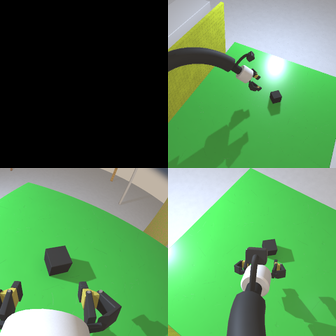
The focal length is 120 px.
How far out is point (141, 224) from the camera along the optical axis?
192.7 centimetres

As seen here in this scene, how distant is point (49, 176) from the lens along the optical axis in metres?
1.994

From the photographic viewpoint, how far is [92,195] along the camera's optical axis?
1.933 m

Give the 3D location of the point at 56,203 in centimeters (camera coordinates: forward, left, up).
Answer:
(45.1, 10.4, 19.5)

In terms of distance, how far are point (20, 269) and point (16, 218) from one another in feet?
0.626

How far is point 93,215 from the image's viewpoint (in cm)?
47.7

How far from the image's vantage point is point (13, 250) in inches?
10.90

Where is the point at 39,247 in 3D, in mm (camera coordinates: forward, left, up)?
(311, 119, 11)

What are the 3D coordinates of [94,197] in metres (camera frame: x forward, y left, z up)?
(1.902, -0.204, 0.898)

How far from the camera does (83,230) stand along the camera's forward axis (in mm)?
405

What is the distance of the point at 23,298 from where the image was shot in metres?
0.224

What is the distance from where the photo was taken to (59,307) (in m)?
0.244

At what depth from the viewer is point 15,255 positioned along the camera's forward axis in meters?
0.272
